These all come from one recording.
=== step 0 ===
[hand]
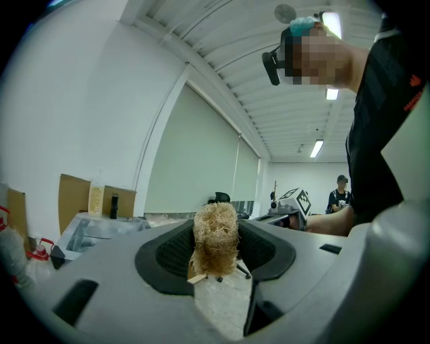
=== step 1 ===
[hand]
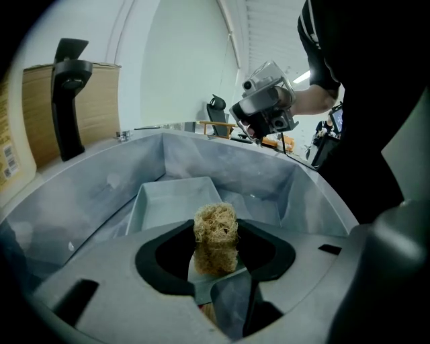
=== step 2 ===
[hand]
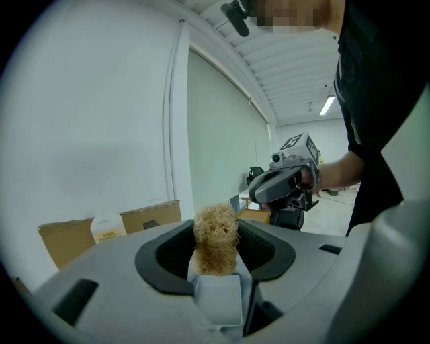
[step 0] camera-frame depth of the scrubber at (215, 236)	0.09m.
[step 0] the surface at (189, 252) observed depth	0.09m.
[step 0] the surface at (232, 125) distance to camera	2.18m.
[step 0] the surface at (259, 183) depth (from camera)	3.46m.
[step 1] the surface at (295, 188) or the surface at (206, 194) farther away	The surface at (206, 194).
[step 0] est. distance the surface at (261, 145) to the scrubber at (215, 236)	3.53m.
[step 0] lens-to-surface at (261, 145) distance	3.14m.
